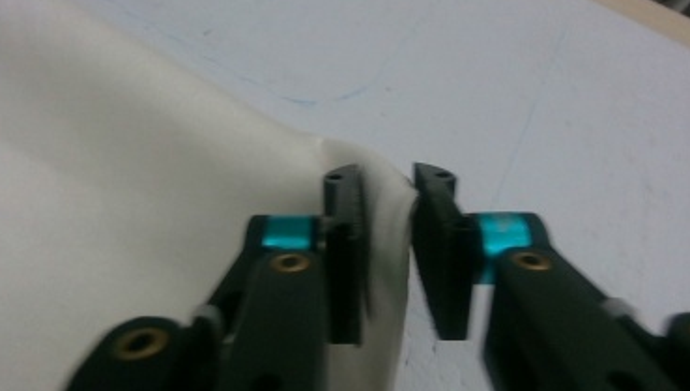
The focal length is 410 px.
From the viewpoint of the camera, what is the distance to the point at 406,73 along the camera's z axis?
0.194 meters

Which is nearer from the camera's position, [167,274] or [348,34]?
[167,274]

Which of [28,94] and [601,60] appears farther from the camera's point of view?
[601,60]

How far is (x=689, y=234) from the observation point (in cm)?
17.1

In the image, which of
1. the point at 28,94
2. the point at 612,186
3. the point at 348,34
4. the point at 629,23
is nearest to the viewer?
the point at 28,94

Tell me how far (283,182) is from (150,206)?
0.041m

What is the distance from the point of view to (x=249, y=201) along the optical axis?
130 mm

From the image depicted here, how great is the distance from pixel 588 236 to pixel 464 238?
112mm

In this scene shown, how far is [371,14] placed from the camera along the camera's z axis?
0.704 feet

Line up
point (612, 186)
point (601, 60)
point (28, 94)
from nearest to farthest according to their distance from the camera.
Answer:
1. point (28, 94)
2. point (612, 186)
3. point (601, 60)

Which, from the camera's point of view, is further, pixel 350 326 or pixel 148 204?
pixel 148 204

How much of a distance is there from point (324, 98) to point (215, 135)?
0.057 m

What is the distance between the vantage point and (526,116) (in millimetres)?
193

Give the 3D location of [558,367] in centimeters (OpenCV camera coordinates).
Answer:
(2.8, 2.3, 5.3)

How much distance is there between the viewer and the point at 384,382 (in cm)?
10.0

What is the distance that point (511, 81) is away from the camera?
0.674 feet

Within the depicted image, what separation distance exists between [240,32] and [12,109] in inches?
3.73

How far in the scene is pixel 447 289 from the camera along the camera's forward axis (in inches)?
3.14

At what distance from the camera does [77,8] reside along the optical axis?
0.562ft

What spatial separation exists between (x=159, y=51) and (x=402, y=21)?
121 mm

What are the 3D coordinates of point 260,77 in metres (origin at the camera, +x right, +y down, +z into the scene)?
(-0.036, -0.051, 0.177)

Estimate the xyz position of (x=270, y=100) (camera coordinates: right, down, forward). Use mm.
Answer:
(-31, -40, 171)

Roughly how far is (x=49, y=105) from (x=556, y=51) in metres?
0.242
